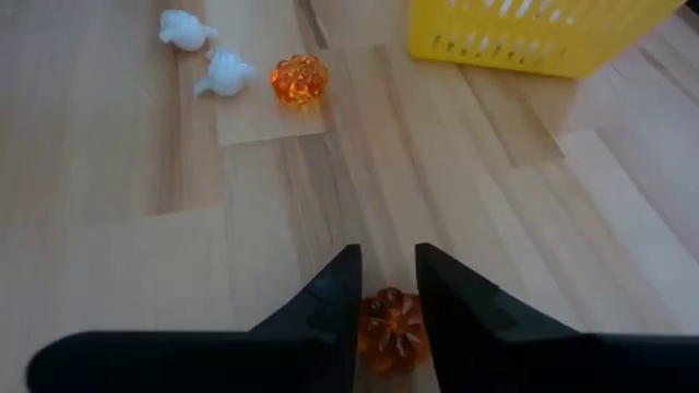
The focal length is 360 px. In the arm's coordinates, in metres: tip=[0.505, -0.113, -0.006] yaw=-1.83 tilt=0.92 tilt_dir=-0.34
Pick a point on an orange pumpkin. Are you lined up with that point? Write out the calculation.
Orange pumpkin: at (390, 326)
Where the gripper would land if lowered vertically: (387, 258)
Error right in the image ≈ -0.002 m
Error up in the image ≈ -0.021 m
Image right, in the arm's axes = (cos(yaw), sin(yaw)) = (cos(-1.83), sin(-1.83)) = (-0.256, -0.967)
Image up, in the arm's axes = (-sin(yaw), cos(yaw)) = (0.967, -0.256)
Move = error right × image right + error up × image up = -0.002 × (-0.256, -0.967) + (-0.021) × (0.967, -0.256) = (-0.020, 0.007) m
Goal = tip + move = (0.505, -0.113) + (-0.020, 0.007) = (0.485, -0.106) m
Distance to move = √((-0.020)² + 0.007²) = 0.021 m
Lined up (within 0.02 m)? 0.021 ≥ 0.02, so no
